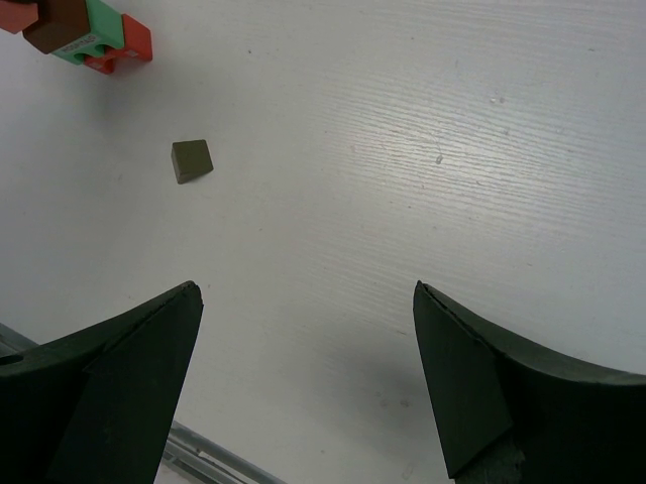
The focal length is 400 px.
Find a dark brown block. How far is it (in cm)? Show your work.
Location: (192, 156)
Edge pixels: (174, 164), (209, 155)
Size in the image = sqrt((209 - 174)**2 + (164 - 155)**2) = 36 px
True size ~ 3.1 cm
Depth = focal length * true size / size in the image = 400 * 3.1 / 36 = 34.4 cm
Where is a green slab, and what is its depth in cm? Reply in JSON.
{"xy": [106, 24], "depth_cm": 32.3}
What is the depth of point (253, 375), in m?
0.337
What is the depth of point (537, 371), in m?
0.070
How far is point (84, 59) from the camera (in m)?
0.355
